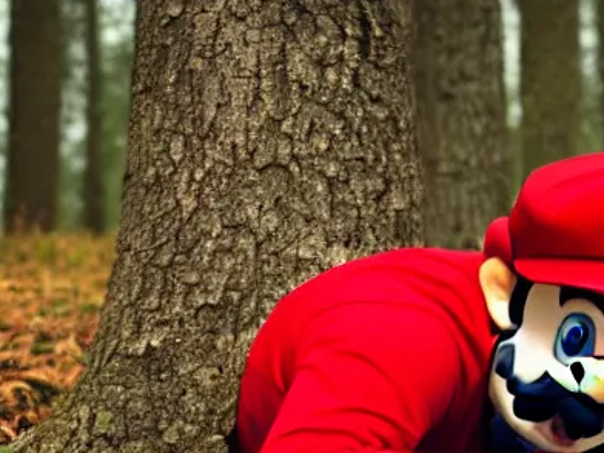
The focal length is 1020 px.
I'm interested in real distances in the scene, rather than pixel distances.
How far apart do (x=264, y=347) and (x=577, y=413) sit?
766mm

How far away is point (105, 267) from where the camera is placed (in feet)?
22.2

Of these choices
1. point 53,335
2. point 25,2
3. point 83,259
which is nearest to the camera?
point 53,335

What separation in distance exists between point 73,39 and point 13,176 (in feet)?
25.9

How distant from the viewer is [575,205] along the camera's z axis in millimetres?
2000

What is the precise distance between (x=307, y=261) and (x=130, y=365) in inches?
21.5

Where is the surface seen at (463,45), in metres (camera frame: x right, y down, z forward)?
(0.94, -1.06, 6.03)

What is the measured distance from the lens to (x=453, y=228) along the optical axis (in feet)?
19.1

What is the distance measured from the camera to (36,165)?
975cm

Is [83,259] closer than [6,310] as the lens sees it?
No

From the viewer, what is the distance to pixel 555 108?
28.1 feet

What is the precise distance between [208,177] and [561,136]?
6.32m

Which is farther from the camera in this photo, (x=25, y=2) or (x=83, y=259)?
(x=25, y=2)

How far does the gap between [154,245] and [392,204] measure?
0.67m

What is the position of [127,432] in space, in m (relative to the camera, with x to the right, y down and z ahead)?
(-0.46, 0.54, 2.65)

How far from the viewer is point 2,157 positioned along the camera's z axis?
24.7m

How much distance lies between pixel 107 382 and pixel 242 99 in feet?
2.74

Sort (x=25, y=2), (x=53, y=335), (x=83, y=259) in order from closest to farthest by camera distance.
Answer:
1. (x=53, y=335)
2. (x=83, y=259)
3. (x=25, y=2)

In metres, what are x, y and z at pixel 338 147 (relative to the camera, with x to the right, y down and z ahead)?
(0.10, -0.21, 2.78)

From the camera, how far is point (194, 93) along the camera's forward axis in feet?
9.05

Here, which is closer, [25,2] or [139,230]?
[139,230]

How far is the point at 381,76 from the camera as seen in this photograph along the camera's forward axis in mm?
2860

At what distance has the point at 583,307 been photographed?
2022 mm
